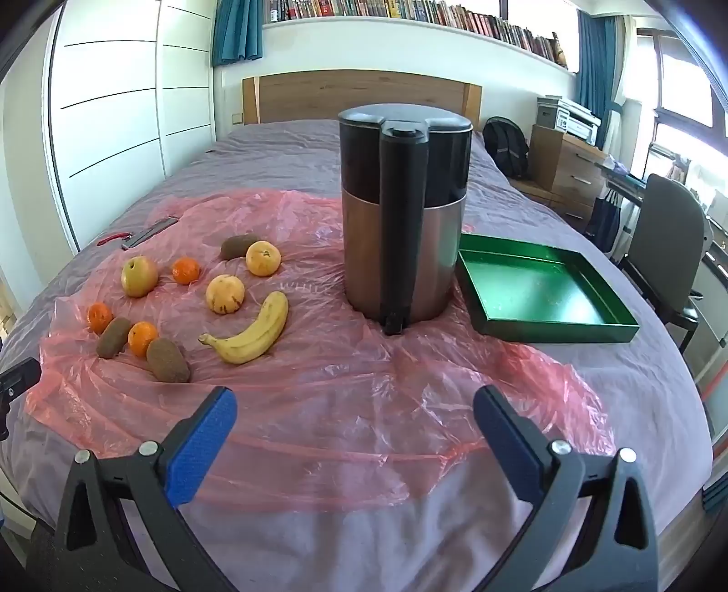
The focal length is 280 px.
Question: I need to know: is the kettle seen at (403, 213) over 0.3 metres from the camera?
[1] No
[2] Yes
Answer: 1

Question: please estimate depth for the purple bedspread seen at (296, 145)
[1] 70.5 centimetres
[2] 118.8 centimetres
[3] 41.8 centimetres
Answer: 2

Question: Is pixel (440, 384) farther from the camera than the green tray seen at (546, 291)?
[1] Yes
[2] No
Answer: 2

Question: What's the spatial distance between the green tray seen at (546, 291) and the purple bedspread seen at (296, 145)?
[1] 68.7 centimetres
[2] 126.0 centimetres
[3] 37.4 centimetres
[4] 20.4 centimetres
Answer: 2

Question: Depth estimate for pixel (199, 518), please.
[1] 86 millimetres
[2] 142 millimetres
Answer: 2

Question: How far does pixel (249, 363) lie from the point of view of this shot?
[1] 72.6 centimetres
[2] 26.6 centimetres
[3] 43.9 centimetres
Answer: 2

